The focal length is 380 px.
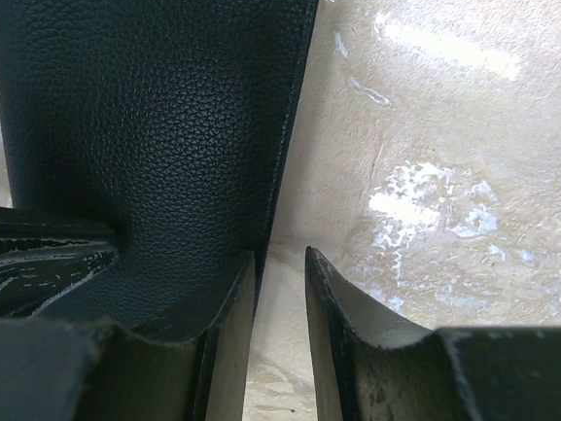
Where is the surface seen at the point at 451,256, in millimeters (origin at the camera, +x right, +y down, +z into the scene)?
(72, 19, 160)

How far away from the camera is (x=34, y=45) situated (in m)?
0.12

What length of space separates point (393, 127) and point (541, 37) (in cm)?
5.4

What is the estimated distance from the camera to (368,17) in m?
0.13

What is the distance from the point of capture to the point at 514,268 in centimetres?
15.9

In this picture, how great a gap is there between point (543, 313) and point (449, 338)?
0.558 feet

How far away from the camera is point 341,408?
0.07 meters

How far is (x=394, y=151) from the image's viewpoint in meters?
0.14

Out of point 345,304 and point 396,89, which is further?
point 396,89

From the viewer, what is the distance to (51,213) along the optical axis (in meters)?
0.15

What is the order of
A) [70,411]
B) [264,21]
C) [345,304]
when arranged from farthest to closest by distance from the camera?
[264,21] → [345,304] → [70,411]

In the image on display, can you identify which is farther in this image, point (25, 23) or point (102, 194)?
point (102, 194)

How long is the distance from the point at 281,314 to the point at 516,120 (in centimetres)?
12.7

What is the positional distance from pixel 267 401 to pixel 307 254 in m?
0.12

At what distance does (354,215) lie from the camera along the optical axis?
0.16 meters

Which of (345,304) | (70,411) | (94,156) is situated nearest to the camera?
(70,411)

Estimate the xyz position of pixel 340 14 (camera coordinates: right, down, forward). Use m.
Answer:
(0.021, -0.067, 0.129)

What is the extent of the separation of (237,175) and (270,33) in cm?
4.8

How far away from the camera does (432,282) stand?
16.6 centimetres

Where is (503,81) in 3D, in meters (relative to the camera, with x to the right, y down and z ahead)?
(0.077, -0.045, 0.131)

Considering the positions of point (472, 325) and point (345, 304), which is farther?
point (472, 325)

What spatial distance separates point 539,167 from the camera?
0.14 m
